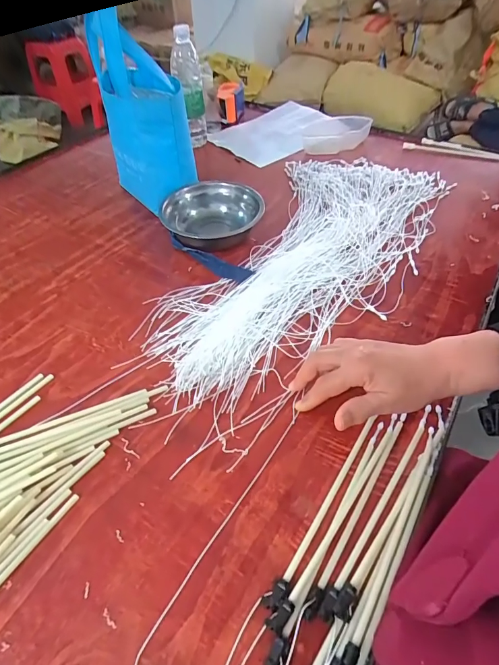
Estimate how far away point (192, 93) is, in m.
0.771
